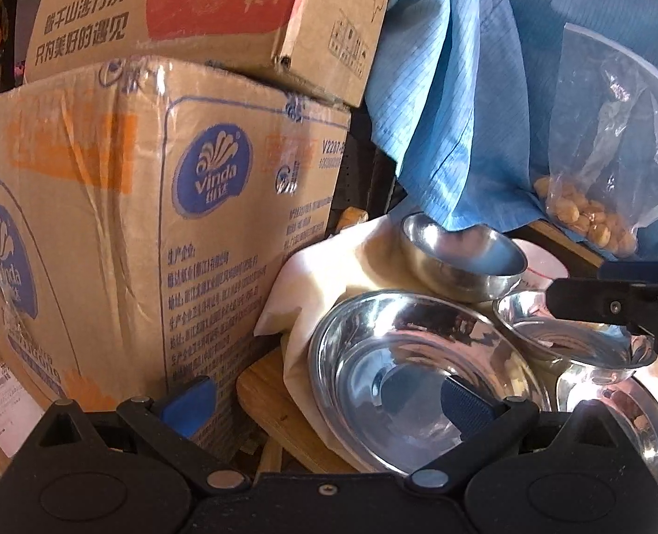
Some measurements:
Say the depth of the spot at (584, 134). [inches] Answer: From the lens, the spot at (584, 134) is about 10.8 in away.
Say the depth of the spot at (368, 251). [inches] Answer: From the lens, the spot at (368, 251) is about 12.1 in away.
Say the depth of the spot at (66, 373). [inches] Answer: From the lens, the spot at (66, 373) is about 6.6 in away.
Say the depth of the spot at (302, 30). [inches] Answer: From the lens, the spot at (302, 30) is about 5.4 in away.
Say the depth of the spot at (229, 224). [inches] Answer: From the lens, the spot at (229, 224) is about 6.0 in away.
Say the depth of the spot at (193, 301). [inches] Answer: From the lens, the spot at (193, 301) is about 5.7 in away.
